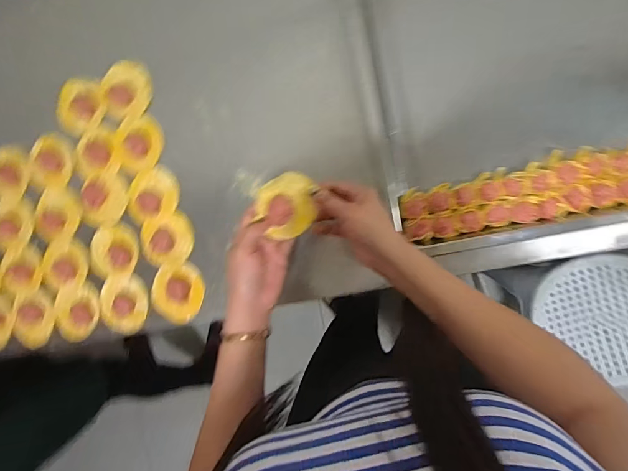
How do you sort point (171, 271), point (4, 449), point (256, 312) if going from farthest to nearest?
1. point (4, 449)
2. point (171, 271)
3. point (256, 312)

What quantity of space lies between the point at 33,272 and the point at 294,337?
79.4 cm

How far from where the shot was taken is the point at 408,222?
489 millimetres

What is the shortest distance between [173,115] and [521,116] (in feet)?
1.702

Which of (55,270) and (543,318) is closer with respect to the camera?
(55,270)

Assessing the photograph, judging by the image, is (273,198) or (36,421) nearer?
(273,198)

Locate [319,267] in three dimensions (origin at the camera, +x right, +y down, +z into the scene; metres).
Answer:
(0.008, 0.046, 0.555)

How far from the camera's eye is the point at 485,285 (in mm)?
1085

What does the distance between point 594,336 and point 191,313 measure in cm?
78.8

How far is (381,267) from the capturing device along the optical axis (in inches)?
15.81

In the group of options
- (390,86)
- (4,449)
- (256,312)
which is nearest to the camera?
(256,312)

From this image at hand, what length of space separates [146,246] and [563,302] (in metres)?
0.805

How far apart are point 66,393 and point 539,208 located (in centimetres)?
102.8

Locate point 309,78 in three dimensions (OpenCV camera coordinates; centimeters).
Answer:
(-0.6, -23.2, 56.5)

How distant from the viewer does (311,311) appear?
129.2 centimetres

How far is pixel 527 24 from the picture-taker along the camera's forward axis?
0.564 m

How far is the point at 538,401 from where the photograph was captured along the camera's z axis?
1.037 feet

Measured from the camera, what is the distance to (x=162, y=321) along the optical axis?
59.2 cm

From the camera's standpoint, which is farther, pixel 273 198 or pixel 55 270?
pixel 55 270

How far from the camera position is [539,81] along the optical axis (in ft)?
1.815

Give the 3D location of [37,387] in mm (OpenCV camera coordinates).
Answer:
(-603, 332, 841)

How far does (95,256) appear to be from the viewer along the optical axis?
1.978 ft

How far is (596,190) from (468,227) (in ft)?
0.493
